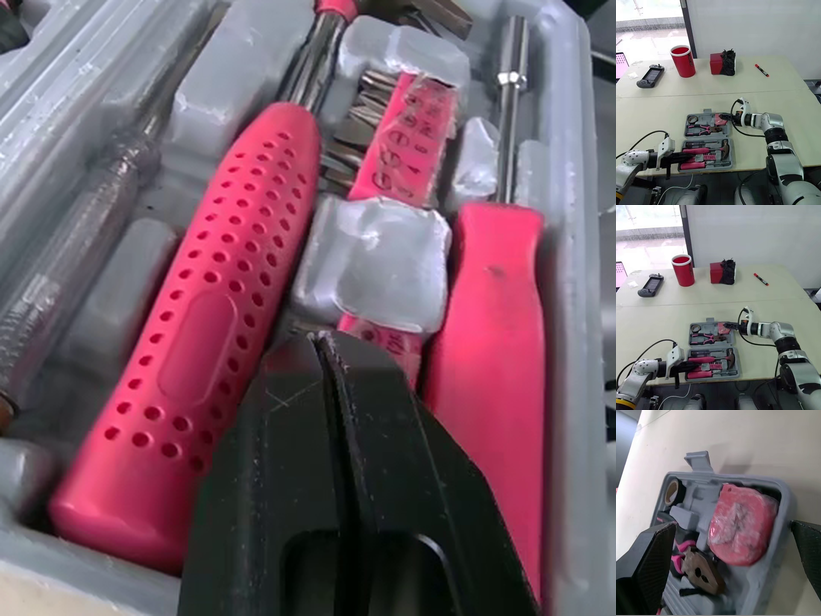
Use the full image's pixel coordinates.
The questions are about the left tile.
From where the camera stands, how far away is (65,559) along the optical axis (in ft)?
0.263

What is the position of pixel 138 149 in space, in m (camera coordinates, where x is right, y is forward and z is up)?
(-0.037, 0.131, 0.035)

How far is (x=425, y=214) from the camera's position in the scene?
129mm

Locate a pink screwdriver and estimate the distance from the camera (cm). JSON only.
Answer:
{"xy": [504, 354], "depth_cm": 11.0}

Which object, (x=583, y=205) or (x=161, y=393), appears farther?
(x=583, y=205)

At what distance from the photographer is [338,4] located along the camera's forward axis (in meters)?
0.172

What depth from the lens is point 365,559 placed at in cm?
5.8

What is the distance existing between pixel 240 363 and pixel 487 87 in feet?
0.411

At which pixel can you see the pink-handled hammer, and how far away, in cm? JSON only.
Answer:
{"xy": [217, 337], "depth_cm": 10.1}

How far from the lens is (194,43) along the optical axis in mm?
155

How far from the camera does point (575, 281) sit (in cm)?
12.7

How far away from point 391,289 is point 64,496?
0.069 metres

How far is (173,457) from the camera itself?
88 millimetres

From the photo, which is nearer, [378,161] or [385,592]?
[385,592]

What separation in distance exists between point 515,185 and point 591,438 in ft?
0.217

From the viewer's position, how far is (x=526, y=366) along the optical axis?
10.9 centimetres

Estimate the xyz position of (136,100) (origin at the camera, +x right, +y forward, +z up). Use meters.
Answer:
(-0.039, 0.133, 0.047)

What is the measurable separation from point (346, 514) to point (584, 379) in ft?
0.238

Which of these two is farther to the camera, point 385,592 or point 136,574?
point 136,574
